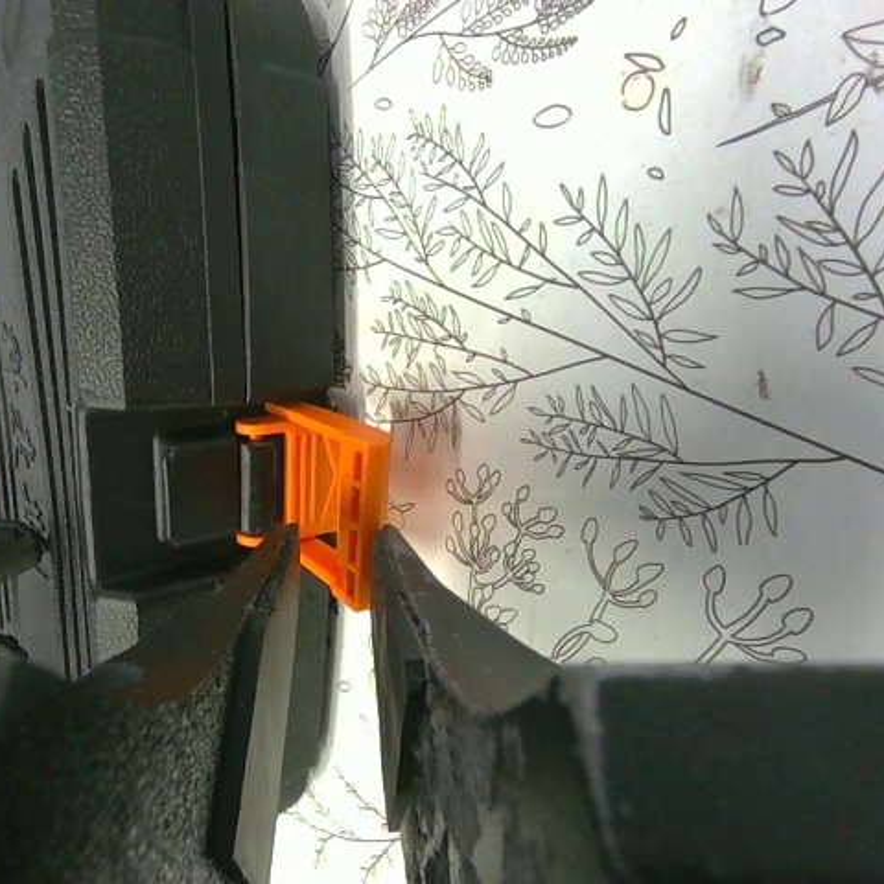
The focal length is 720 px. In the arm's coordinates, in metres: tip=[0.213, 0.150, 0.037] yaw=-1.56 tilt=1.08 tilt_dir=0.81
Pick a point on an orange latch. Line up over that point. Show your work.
Orange latch: pixel (336, 455)
Going straight down, the gripper lands at: (345, 537)
Error right in the picture ≈ -0.007 m
Error up in the picture ≈ 0.016 m
Picture right, in the arm's axes = (cos(yaw), sin(yaw)) = (cos(-1.56), sin(-1.56)) = (0.011, -1.000)
Picture up, in the arm's axes = (-sin(yaw), cos(yaw)) = (1.000, 0.011)
Move = error right · picture right + error up · picture up = -0.007 · (0.011, -1.000) + 0.016 · (1.000, 0.011) = (0.016, 0.007) m
Goal = tip + move = (0.213, 0.150) + (0.016, 0.007) = (0.229, 0.157) m
Length of the move = √(0.016² + 0.007²) = 0.017 m
Lined up to begin with (within 0.02 m)? 0.017 < 0.02, so yes
